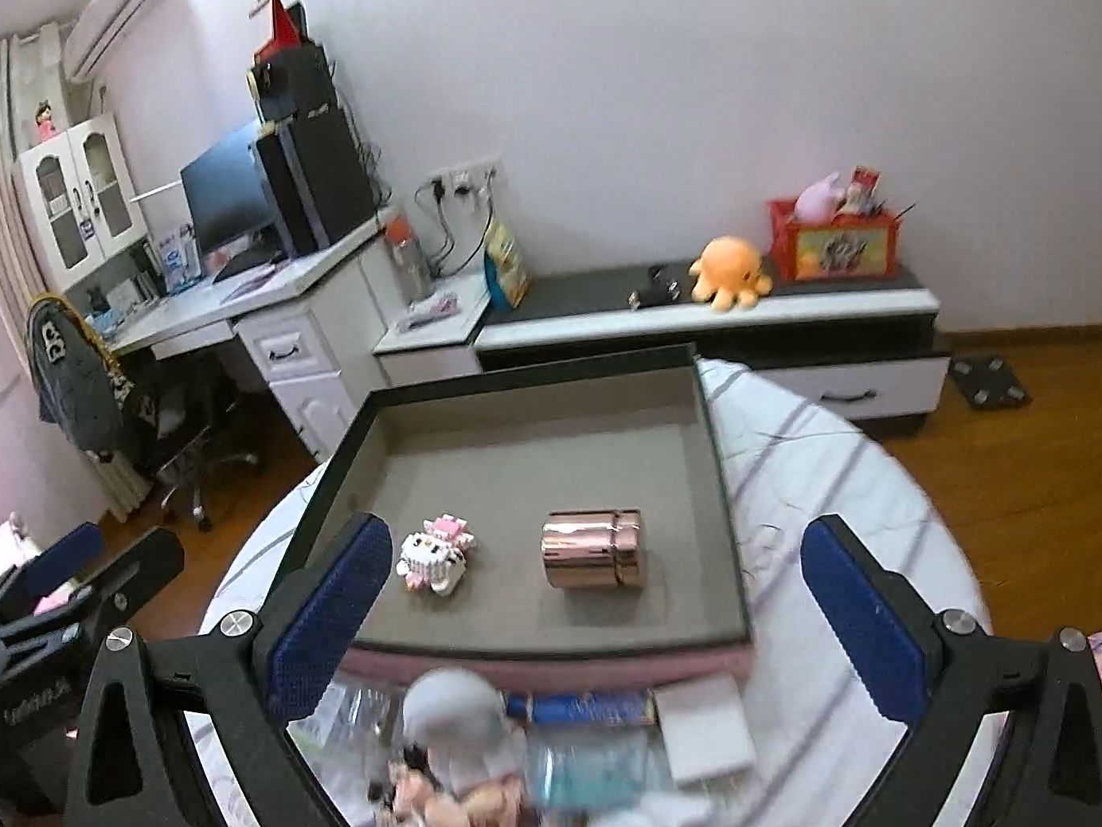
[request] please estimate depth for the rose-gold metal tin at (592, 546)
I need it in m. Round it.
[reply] 0.25 m
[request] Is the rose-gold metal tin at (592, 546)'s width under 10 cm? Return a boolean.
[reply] true
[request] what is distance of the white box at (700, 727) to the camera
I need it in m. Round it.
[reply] 0.18 m
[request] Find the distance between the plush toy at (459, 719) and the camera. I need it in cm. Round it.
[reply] 17 cm
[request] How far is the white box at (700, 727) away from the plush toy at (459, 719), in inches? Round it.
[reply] 4 in
